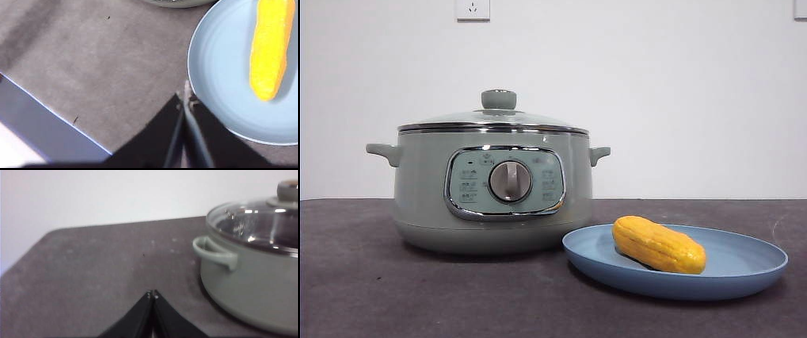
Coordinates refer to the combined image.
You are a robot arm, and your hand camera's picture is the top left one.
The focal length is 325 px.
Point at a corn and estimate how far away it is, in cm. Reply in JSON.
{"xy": [270, 43], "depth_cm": 34.0}
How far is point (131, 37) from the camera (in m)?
0.461
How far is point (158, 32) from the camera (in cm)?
44.9
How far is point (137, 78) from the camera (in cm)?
42.1
